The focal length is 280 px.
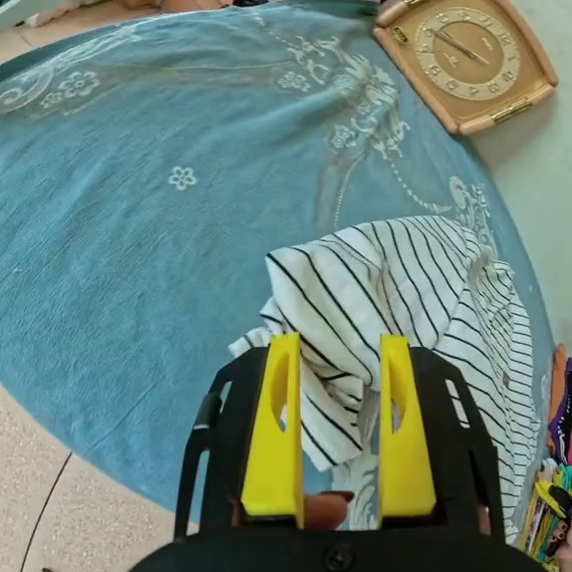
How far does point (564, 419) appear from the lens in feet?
2.704

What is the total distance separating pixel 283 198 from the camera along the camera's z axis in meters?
0.337

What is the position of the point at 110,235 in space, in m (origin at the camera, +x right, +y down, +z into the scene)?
(-0.157, -0.051, 0.229)

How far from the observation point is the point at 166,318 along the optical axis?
0.236m

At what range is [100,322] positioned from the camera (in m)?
0.208

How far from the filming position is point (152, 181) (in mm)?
261

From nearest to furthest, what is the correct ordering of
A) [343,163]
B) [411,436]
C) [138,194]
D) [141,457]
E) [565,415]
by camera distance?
[411,436] < [141,457] < [138,194] < [343,163] < [565,415]

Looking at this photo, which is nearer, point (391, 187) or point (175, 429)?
point (175, 429)

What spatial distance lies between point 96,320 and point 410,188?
1.780 feet

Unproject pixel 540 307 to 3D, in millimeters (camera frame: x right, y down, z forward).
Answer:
(1207, 37, 981)

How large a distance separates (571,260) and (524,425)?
2.796 ft

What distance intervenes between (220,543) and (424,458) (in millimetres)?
56

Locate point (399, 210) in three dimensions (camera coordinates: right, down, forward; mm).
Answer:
(192, -139, 464)

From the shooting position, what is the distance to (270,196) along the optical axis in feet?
1.073

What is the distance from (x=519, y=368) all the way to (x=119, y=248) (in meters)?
0.946

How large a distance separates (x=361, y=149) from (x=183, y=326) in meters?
0.406

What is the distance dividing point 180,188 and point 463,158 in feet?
2.919

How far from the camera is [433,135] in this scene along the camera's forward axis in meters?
0.670

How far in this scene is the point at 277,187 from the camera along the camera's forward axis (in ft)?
1.102

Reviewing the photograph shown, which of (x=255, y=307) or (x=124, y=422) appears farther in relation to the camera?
(x=255, y=307)

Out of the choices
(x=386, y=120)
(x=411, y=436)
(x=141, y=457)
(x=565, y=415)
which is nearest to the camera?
(x=411, y=436)

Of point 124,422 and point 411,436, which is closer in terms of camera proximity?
point 411,436

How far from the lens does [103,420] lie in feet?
0.614
